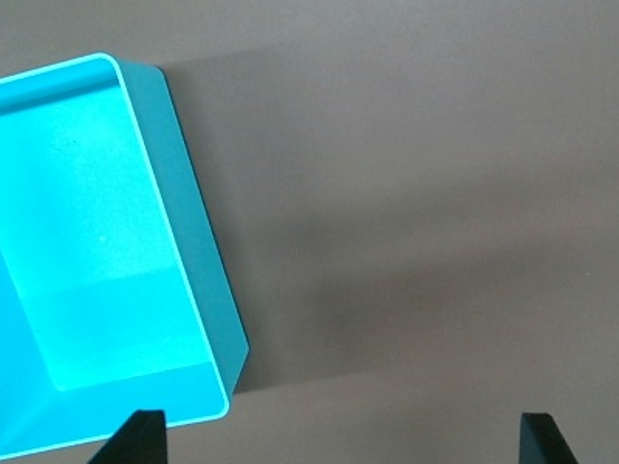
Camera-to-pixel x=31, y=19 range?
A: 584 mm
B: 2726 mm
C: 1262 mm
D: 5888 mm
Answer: A
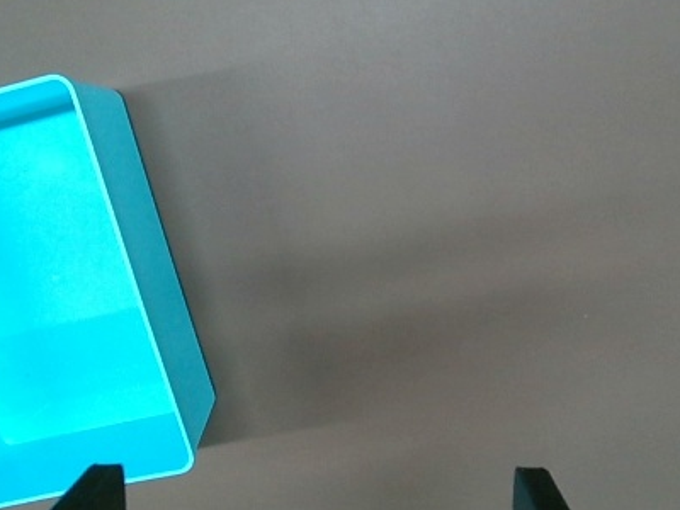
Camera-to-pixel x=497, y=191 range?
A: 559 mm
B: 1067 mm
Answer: A
